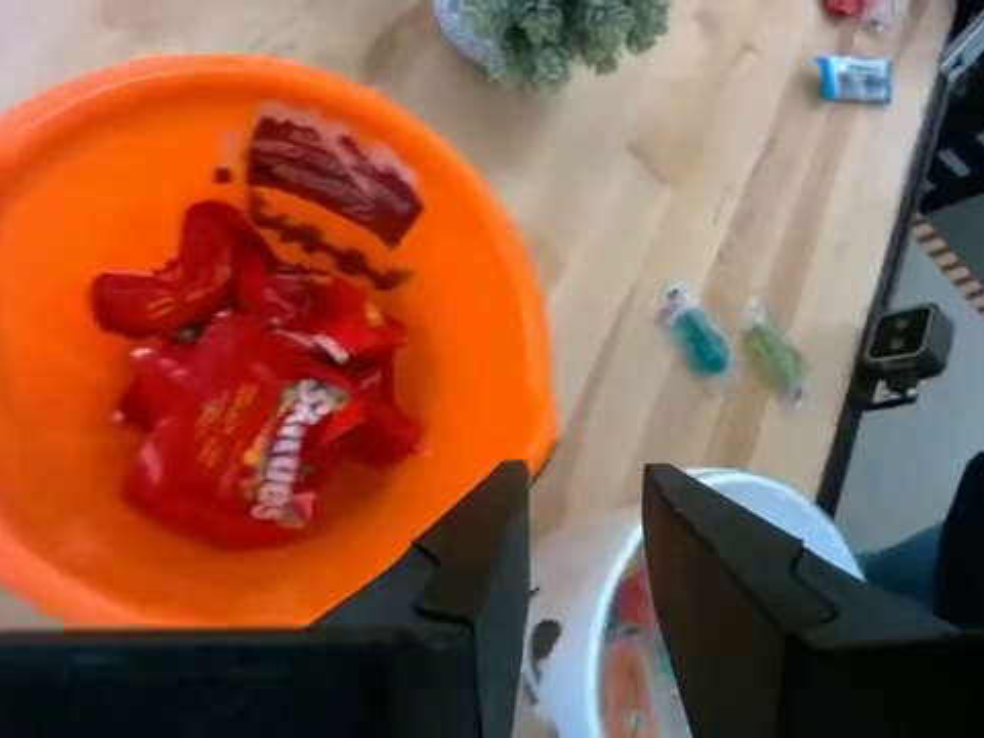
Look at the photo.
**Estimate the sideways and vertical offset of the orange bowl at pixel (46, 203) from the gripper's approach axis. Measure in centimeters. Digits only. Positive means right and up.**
[-14.2, 3.8]

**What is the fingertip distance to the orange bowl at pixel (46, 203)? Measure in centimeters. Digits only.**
17.1

